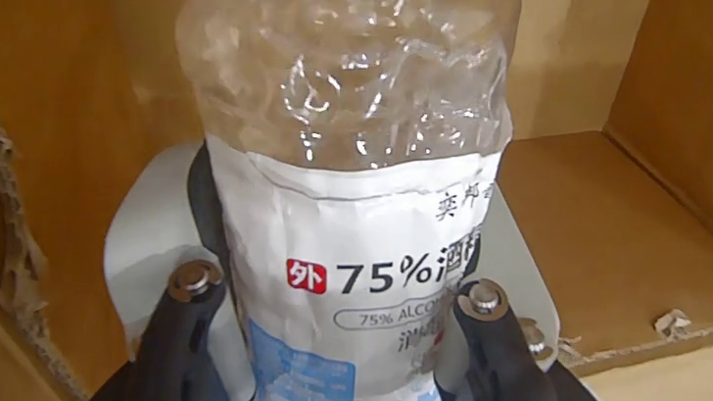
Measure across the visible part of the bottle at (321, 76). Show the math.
Real size ~ 5.8 cm
Endpoints: (186, 76), (506, 76)
Size in the image = 506 - 186 = 320 px
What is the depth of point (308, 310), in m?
0.10
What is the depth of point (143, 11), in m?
0.21
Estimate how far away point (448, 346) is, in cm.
10.6
